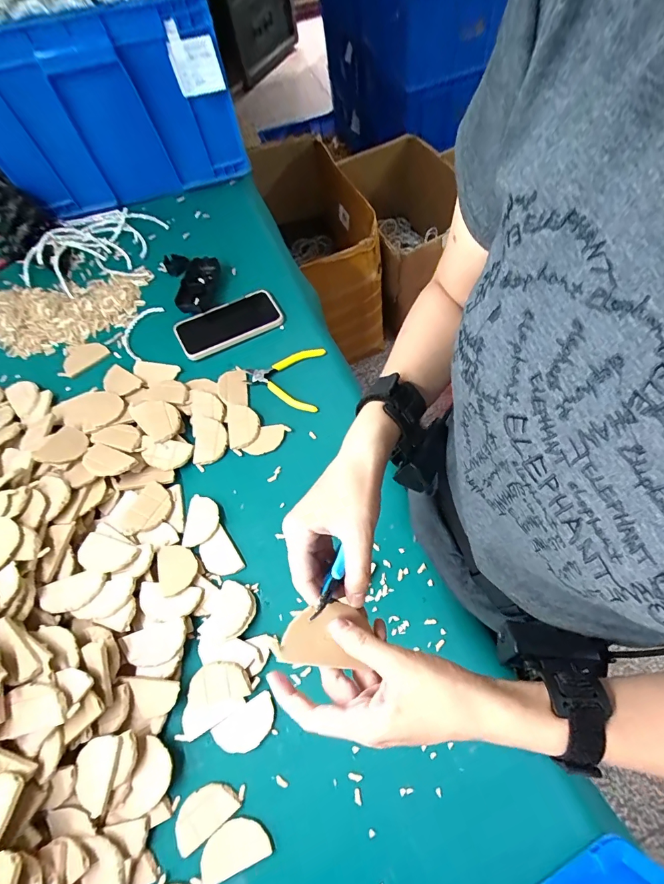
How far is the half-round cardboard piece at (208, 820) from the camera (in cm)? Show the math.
Opposite edges: (177, 848), (243, 786)
Actual size across the line of sight ≈ 9.6 cm
Apparent size = √((243 − 177)² + (848 − 786)²) = 91 px
Focal length ≈ 390 px
Distance from the camera = focal length × actual size ÷ apparent size = 390 × 9.6 ÷ 91 = 41.1 cm
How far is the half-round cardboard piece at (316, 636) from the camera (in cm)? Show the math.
Opposite edges: (284, 633), (371, 633)
Actual size across the line of sight ≈ 6.1 cm
Apparent size = 371 − 284 = 87 px
Distance from the camera = focal length × actual size ÷ apparent size = 390 × 6.1 ÷ 87 = 27.3 cm
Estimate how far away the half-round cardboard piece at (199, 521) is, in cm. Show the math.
Opposite edges: (206, 496), (196, 546)
Actual size across the line of sight ≈ 6.8 cm
Apparent size = √((206 − 196)² + (546 − 496)²) = 51 px
Distance from the camera = focal length × actual size ÷ apparent size = 390 × 6.8 ÷ 51 = 52.0 cm
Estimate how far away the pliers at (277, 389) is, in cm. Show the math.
Opposite edges: (247, 380), (326, 352)
Actual size across the line of sight ≈ 12.8 cm
Apparent size = √((326 − 247)² + (380 − 352)²) = 84 px
Distance from the camera = focal length × actual size ÷ apparent size = 390 × 12.8 ÷ 84 = 59.4 cm
